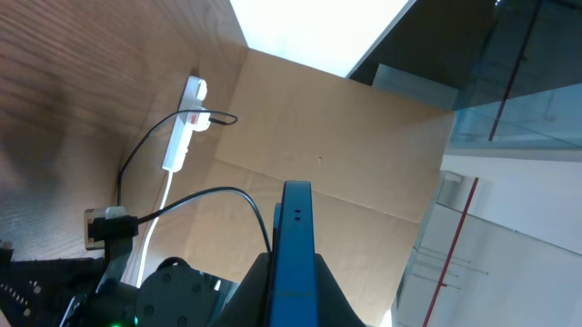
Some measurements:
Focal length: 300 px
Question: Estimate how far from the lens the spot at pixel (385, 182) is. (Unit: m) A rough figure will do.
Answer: 1.03 m

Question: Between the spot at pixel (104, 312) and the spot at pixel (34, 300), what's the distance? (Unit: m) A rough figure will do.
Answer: 0.06 m

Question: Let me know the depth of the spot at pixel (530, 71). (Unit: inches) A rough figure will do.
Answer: 112 in

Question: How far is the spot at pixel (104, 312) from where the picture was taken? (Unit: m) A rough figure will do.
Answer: 0.28 m

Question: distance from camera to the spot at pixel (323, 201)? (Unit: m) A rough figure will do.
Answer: 1.04 m

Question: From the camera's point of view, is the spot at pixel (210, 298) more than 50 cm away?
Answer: no

